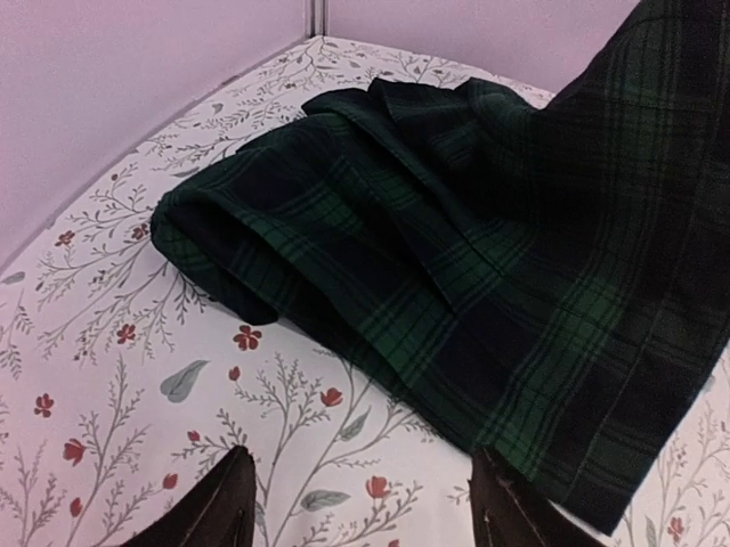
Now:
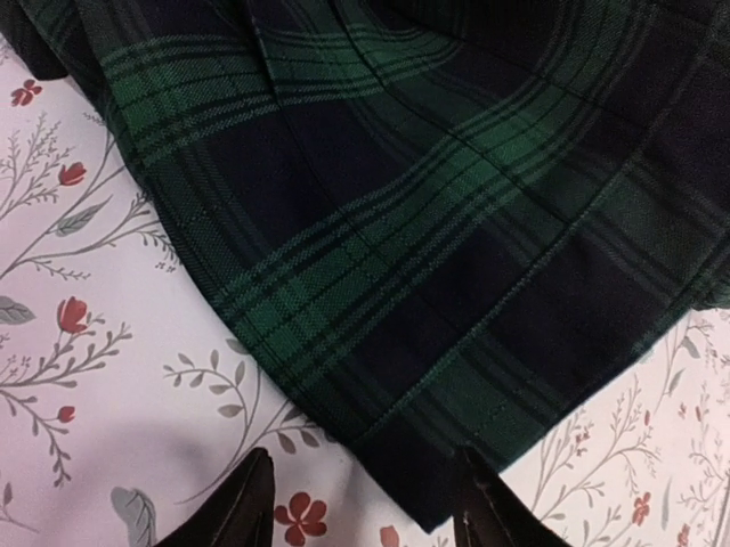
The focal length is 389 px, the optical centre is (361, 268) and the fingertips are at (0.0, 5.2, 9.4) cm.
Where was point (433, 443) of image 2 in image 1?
[600, 484]
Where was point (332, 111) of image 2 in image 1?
[483, 308]
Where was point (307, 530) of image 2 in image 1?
out of view
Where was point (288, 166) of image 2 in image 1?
[479, 361]
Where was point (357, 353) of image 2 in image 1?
[550, 452]
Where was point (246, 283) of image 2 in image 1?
[484, 435]
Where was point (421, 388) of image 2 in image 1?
[587, 458]
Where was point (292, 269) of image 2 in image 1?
[505, 419]
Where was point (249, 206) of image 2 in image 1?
[470, 393]
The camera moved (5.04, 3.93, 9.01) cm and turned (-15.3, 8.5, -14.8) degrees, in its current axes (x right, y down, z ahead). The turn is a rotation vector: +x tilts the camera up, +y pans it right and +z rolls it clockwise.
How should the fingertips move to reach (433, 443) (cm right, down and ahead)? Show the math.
Same point in image 1: (600, 484)
Lens distortion: too large to triangulate
Depth ~ 10.9 cm
Right of the camera ~ 2.2 cm
Down from the camera ~ 5.3 cm
From the fingertips = (right, down, depth) - fingertips = (2.2, 5.3, 10.9) - (0.0, 5.2, 9.4) = (2.2, 0.1, 1.5) cm
Would the fingertips close on that exact spot? maybe
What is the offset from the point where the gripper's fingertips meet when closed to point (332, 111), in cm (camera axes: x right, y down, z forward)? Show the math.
Same point in image 1: (483, 308)
Lens distortion: too large to triangulate
Depth ~ 14.4 cm
Right of the camera ~ -1.1 cm
Down from the camera ~ -6.2 cm
From the fingertips = (right, down, depth) - fingertips = (-1.1, -6.2, 14.4) - (0.0, 5.2, 9.4) = (-1.1, -11.4, 5.0) cm
Would the fingertips close on that exact spot? no
